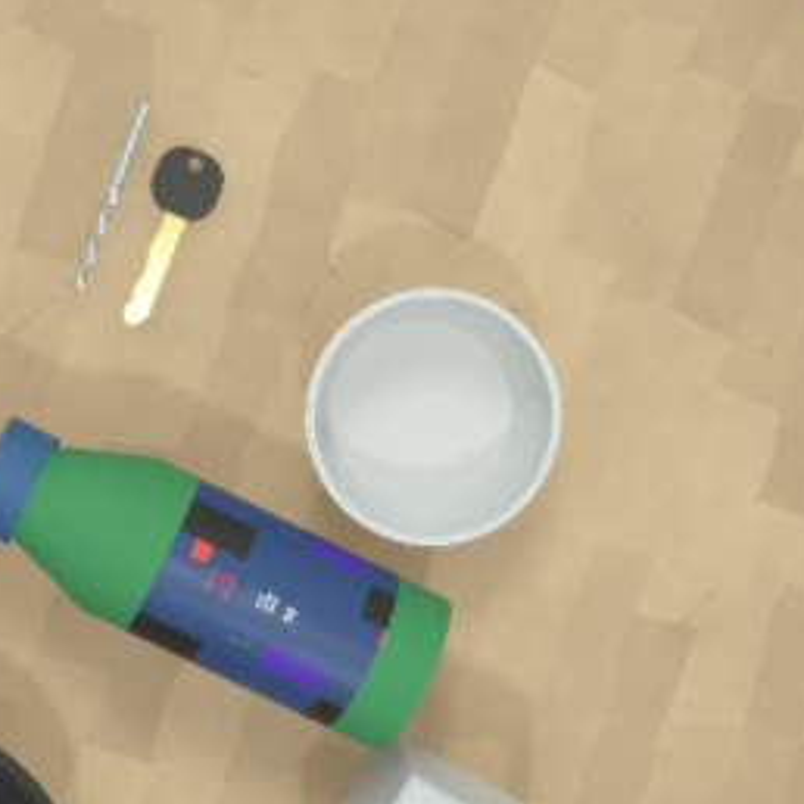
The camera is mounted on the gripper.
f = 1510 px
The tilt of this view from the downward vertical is 8 degrees.
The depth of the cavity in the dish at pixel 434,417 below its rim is 23 mm.
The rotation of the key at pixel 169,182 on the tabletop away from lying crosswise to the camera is 67 degrees.
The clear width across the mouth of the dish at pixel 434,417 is 62 mm.
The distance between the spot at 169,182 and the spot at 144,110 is 20 mm.
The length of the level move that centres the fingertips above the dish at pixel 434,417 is 66 mm.
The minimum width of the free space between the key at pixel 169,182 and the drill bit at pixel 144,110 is 6 mm.
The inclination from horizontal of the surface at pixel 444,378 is 0 degrees.
